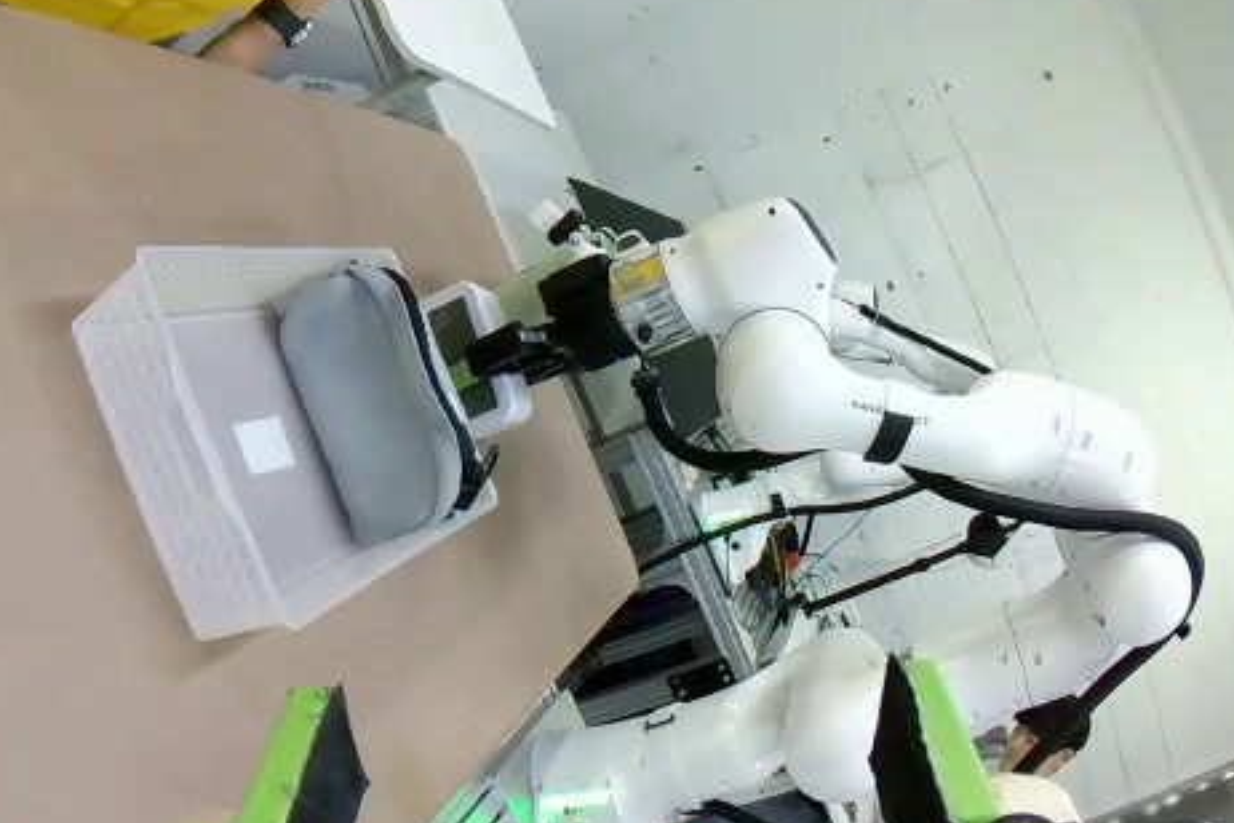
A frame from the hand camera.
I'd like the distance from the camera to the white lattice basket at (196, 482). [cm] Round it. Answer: That's 48 cm.
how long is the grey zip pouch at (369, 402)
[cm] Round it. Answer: I make the grey zip pouch at (369, 402) about 19 cm.
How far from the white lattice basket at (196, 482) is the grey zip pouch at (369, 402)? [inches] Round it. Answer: Around 8 in.
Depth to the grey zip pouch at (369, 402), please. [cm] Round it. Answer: Roughly 65 cm.
